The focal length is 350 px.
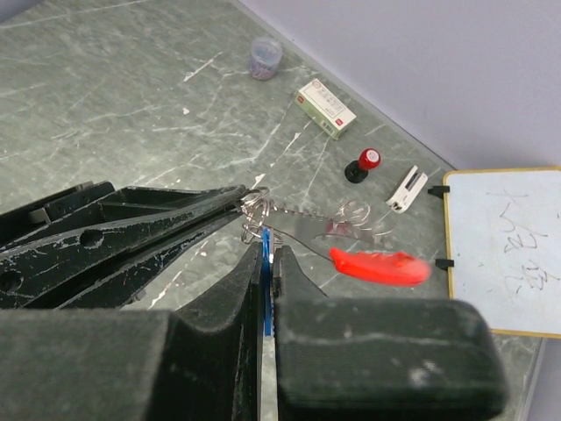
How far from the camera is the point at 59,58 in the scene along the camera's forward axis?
1.910ft

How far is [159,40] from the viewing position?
0.646 meters

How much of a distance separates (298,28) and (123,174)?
45.6 centimetres

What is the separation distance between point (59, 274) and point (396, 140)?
683mm

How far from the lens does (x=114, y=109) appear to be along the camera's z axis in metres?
0.578

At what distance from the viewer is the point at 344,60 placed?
704 mm

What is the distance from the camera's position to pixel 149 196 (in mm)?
206

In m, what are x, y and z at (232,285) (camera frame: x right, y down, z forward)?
(-0.015, 0.022, 0.098)

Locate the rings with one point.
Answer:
(255, 203)

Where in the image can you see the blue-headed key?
(266, 281)

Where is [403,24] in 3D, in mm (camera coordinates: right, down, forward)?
(200, -314, 587)

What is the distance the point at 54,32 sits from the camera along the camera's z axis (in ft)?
1.954

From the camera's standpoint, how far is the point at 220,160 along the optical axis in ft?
1.958

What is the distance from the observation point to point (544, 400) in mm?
620

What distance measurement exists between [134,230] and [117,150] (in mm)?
457

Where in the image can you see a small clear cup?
(266, 57)

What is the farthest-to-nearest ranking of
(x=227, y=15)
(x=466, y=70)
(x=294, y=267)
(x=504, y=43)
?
(x=227, y=15), (x=466, y=70), (x=504, y=43), (x=294, y=267)

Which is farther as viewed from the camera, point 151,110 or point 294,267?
point 151,110

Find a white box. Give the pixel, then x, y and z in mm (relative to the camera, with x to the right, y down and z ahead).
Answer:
(324,106), at (71, -191, 650)

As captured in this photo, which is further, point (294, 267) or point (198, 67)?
point (198, 67)

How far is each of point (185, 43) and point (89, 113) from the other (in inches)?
8.97

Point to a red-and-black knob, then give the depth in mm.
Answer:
(365, 162), 597 mm
